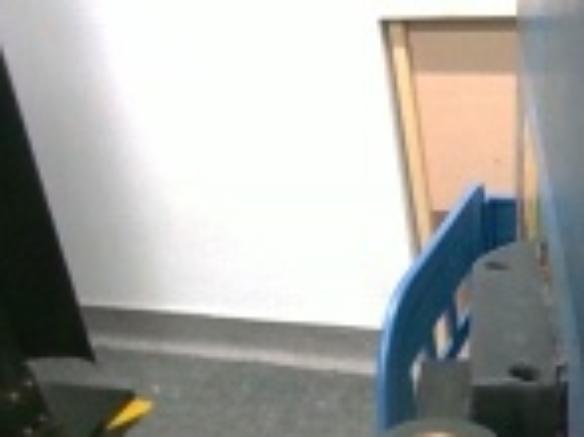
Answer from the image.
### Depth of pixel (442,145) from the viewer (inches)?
57.8

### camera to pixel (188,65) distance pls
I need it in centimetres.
159.3

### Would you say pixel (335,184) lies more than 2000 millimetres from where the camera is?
no

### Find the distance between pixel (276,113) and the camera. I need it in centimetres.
156.4

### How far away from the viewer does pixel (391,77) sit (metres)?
1.440

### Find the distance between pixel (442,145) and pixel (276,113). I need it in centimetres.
30.0

